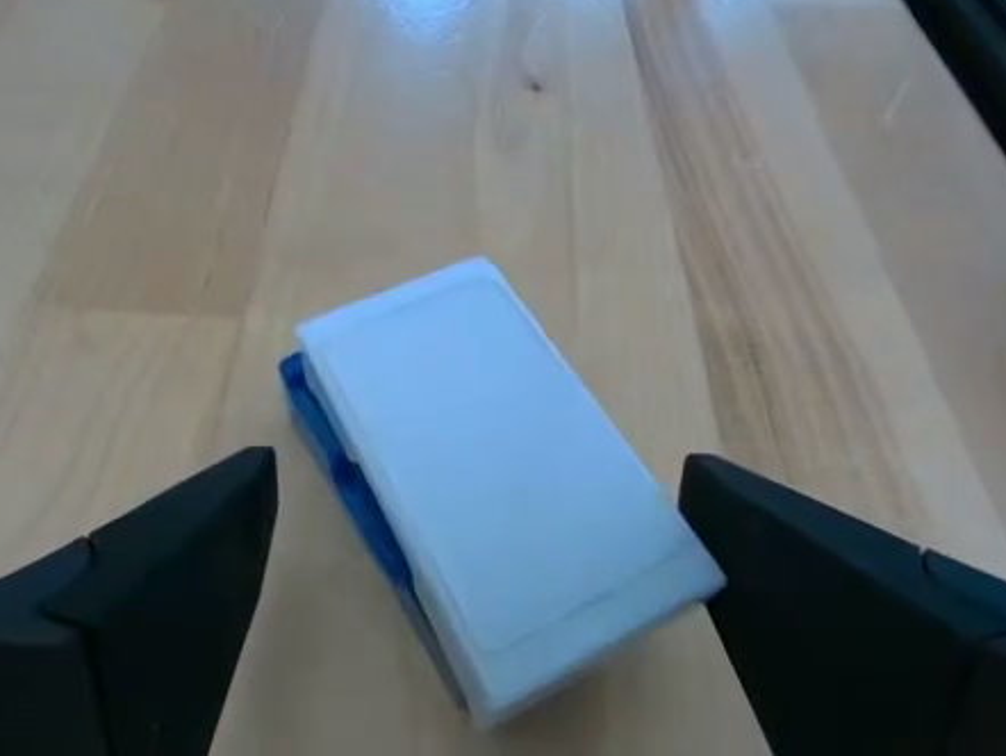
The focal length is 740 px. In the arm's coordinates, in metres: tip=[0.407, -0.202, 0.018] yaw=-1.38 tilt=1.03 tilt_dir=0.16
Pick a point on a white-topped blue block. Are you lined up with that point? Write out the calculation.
White-topped blue block: at (492, 472)
Where the gripper would land if lowered vertically: (475, 482)
Error right in the picture: about 0.001 m
Error up in the picture: about -0.004 m
Picture right, in the arm's axes = (cos(yaw), sin(yaw)) = (cos(-1.38), sin(-1.38)) = (0.190, -0.982)
Picture up, in the arm's axes = (-sin(yaw), cos(yaw)) = (0.982, 0.190)
Move = error right * picture right + error up * picture up = 0.001 * (0.190, -0.982) + (-0.004) * (0.982, 0.190) = (-0.004, -0.002) m
Target = tip + move = (0.407, -0.202) + (-0.004, -0.002) = (0.403, -0.204) m
Distance to move = sqrt((-0.004)^2 + (-0.002)^2) = 0.004 m
Lined up (within 0.02 m)? 0.004 < 0.02, so yes
